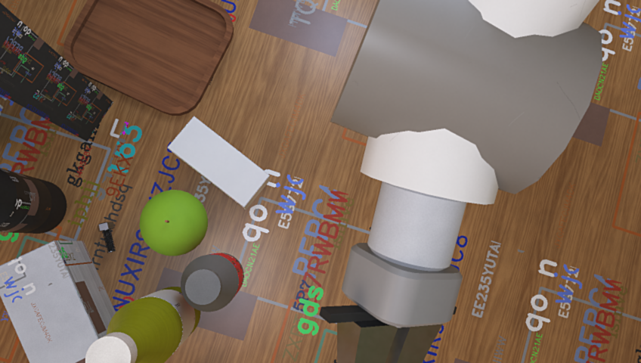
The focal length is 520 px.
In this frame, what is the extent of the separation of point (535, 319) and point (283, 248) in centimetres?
31.2

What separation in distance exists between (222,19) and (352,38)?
0.522ft

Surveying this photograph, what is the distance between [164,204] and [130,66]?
18.5 centimetres

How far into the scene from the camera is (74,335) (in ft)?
1.622

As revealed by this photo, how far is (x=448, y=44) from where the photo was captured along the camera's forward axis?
261mm

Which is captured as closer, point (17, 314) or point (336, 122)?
point (336, 122)

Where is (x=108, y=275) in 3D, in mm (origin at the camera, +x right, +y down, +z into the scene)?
(-237, 105, 580)

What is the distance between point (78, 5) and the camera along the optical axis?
613 millimetres

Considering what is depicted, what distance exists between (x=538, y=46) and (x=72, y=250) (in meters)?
0.480

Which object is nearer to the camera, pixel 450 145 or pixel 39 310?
pixel 450 145

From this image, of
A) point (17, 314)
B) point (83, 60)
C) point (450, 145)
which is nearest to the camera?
point (450, 145)

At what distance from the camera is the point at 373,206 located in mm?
616

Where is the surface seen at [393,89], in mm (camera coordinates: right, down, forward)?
(38, -48, 271)

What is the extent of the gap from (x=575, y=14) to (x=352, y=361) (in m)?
0.231

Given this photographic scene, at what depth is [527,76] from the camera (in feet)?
0.862

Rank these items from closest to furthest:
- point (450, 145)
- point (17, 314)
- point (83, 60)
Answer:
point (450, 145)
point (17, 314)
point (83, 60)

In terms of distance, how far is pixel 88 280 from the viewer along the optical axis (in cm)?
54.1

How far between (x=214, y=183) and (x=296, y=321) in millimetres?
184

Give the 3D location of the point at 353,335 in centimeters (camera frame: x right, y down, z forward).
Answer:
(2.0, 9.3, 31.4)

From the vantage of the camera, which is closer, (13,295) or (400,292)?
(400,292)

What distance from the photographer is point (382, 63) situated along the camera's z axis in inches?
10.45

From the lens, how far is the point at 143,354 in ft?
1.288

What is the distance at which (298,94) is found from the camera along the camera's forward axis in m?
0.624
